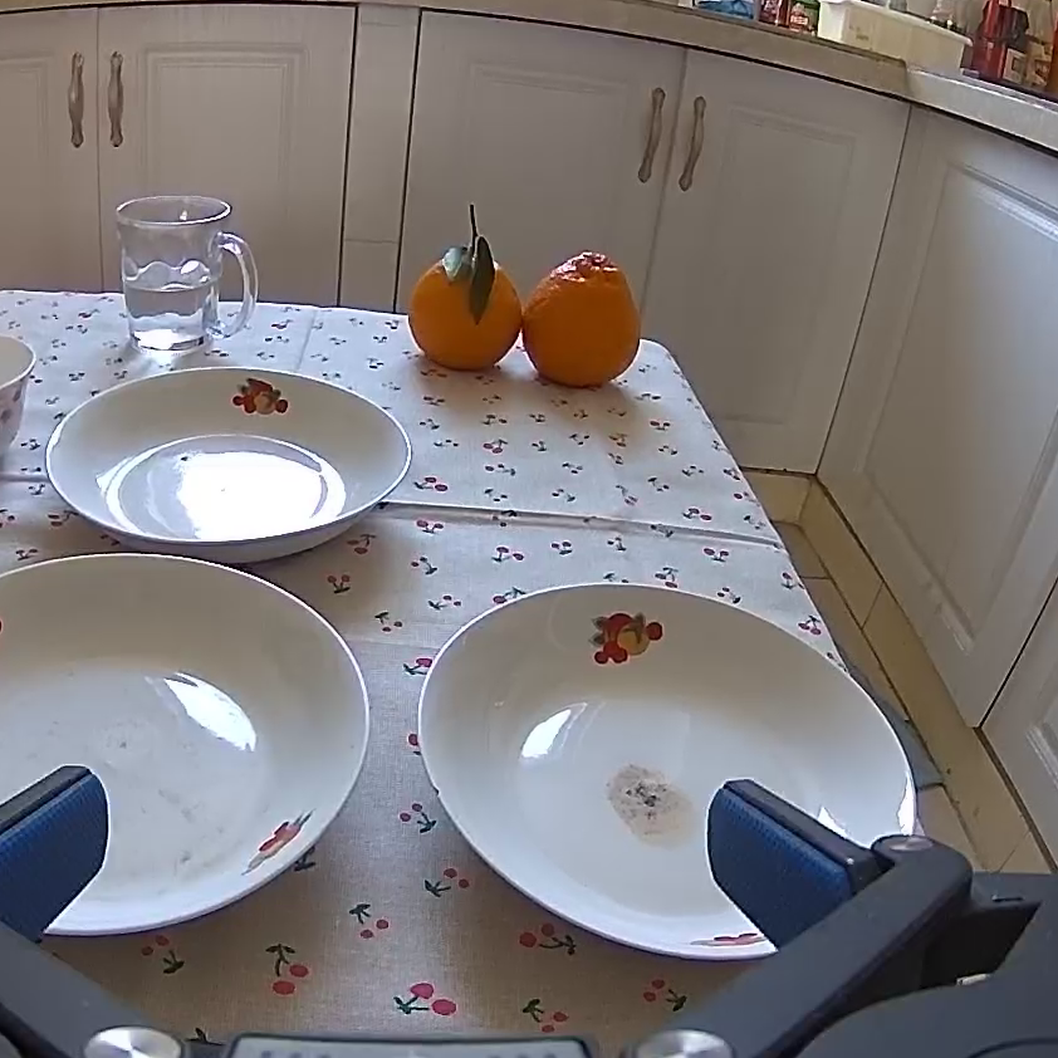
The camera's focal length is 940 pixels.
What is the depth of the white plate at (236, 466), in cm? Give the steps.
Real size: about 17.9 cm
Edge pixels: (46, 456), (404, 475)
Size in pixels = sqrt((404 - 46)^2 + (475 - 456)^2) = 359 px
Distance from the camera = focal length * real size / size in pixels = 940 * 17.9 / 359 = 46.9 cm
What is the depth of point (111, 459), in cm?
47.3
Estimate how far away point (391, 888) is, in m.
0.29
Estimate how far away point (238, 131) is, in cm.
121.7
